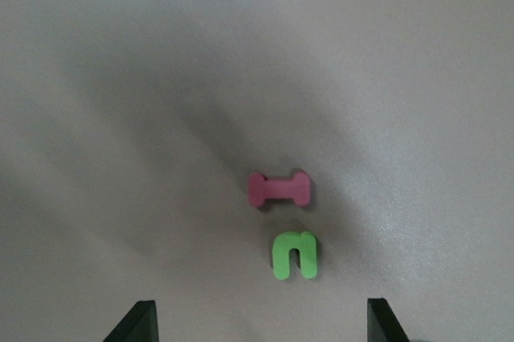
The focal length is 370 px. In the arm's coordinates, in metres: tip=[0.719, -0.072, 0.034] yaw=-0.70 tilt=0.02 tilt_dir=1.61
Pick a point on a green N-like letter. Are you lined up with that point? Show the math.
Green N-like letter: pixel (302, 241)
Going straight down, the gripper lands at: (267, 272)
Error right in the image ≈ 0.019 m
Error up in the image ≈ 0.020 m
Image right, in the arm's axes = (cos(yaw), sin(yaw)) = (cos(-0.70), sin(-0.70)) = (0.765, -0.644)
Image up, in the arm's axes = (-sin(yaw), cos(yaw)) = (0.644, 0.765)
Move = error right * image right + error up * image up = 0.019 * (0.765, -0.644) + 0.020 * (0.644, 0.765) = (0.027, 0.003) m
Goal = tip + move = (0.719, -0.072) + (0.027, 0.003) = (0.746, -0.069) m
Distance to move = sqrt(0.027^2 + 0.003^2) = 0.027 m
Lined up (within 0.02 m)? 0.027 >= 0.02, so no
